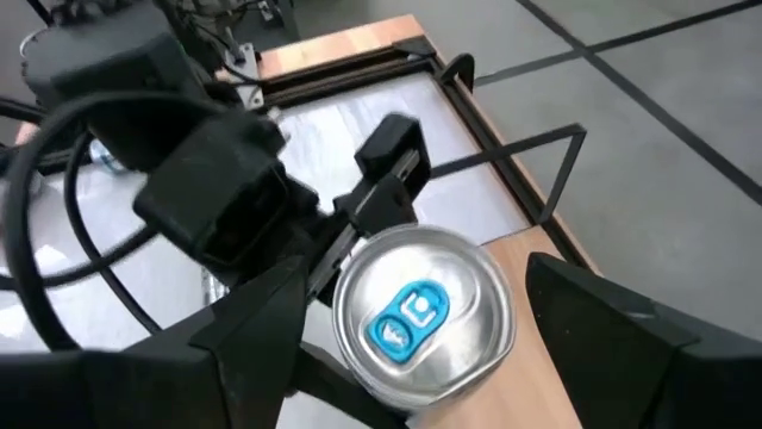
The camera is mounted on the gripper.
- How far to the left or right of where the gripper is pointing is the can at (424, 323) (millimeters)?
= right by 4
- For pointing straight at the can at (424, 323), is the needed shift up or down in the camera frame?
= down
- Camera distance of the can at (424, 323) (millimeters)? Just the number.
= 119
